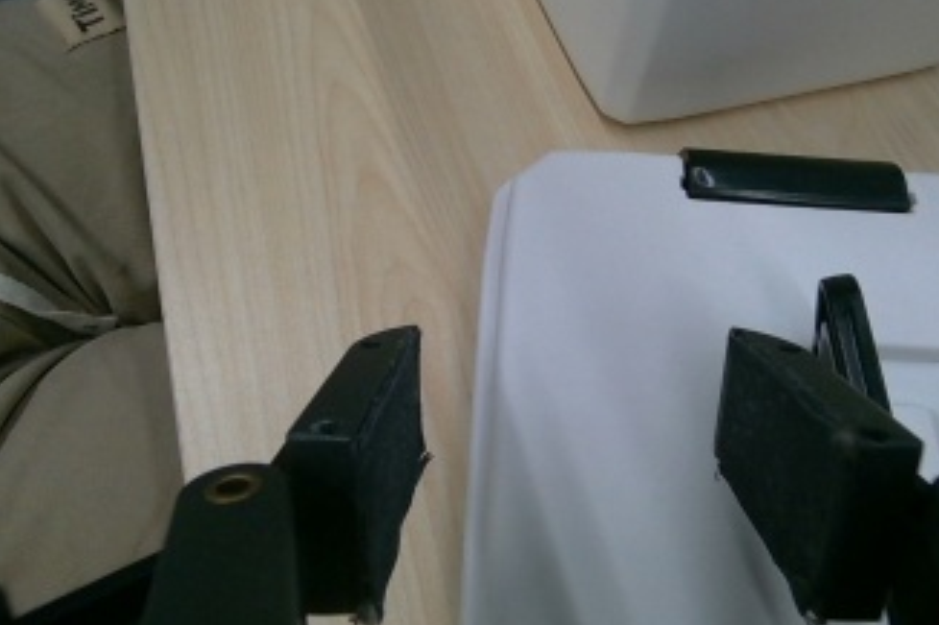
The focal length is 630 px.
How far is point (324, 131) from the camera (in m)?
0.22
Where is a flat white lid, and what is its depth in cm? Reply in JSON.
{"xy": [620, 309], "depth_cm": 16.3}
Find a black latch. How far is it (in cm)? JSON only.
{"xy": [796, 177], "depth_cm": 18.2}
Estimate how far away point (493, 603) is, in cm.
13.4
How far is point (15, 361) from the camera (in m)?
0.28
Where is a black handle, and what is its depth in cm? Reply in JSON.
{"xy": [839, 332], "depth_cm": 11.8}
